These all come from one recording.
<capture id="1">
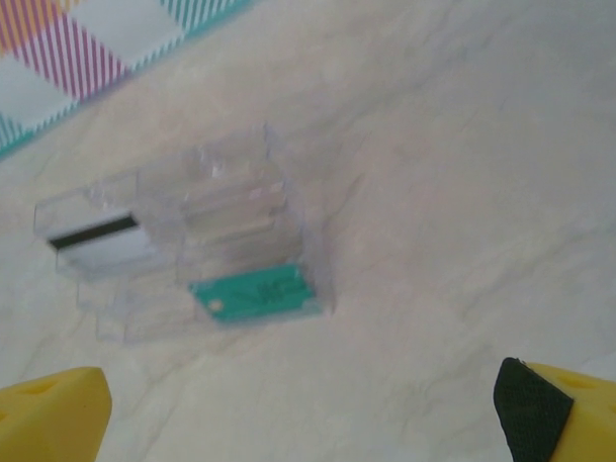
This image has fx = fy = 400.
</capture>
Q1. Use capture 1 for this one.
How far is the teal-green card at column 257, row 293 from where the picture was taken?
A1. Roughly 11.0 in.

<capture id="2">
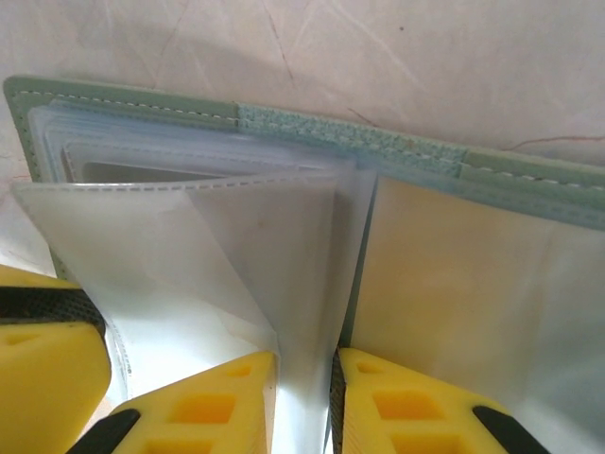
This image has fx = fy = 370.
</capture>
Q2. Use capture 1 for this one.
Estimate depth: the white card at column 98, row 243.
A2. That's 11.3 in.

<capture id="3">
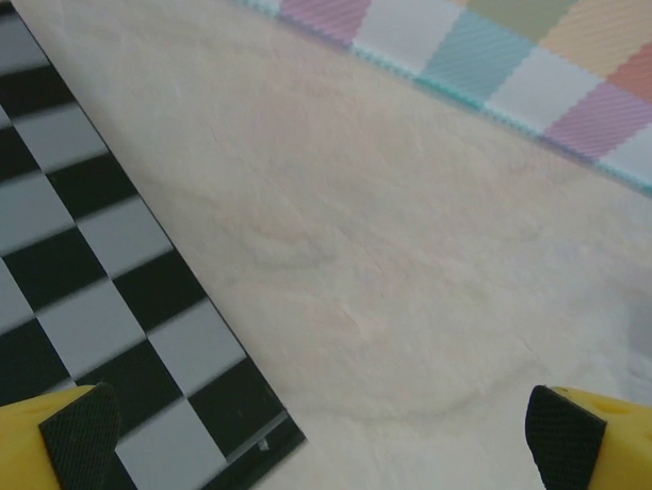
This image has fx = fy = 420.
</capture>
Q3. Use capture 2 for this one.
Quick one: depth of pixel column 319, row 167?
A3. Around 2.6 in.

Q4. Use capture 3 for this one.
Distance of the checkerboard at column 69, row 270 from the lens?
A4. 9.1 in, roughly.

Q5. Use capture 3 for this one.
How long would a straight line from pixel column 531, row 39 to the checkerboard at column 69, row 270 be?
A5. That's roughly 18.1 in.

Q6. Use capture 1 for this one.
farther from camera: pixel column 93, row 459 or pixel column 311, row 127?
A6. Looks like pixel column 311, row 127.

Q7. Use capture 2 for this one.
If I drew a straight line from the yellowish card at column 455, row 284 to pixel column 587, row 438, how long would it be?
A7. It's about 1.6 in.

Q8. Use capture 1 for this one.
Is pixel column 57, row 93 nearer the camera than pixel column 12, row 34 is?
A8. no

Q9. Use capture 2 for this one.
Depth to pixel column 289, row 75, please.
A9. It's roughly 2.7 in from the lens.

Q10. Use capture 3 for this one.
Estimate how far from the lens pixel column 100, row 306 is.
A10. That's 9.0 in.

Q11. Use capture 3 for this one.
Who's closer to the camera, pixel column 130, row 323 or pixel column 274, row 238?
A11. It's pixel column 130, row 323.

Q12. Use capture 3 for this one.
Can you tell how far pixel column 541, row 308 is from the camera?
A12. 15.3 in, roughly.

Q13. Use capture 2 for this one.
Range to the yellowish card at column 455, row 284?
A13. Its depth is about 2.9 in.

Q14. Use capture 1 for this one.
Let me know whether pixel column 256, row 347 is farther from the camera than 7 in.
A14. yes

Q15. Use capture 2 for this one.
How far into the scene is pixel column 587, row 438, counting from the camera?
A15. 2.9 in or so.

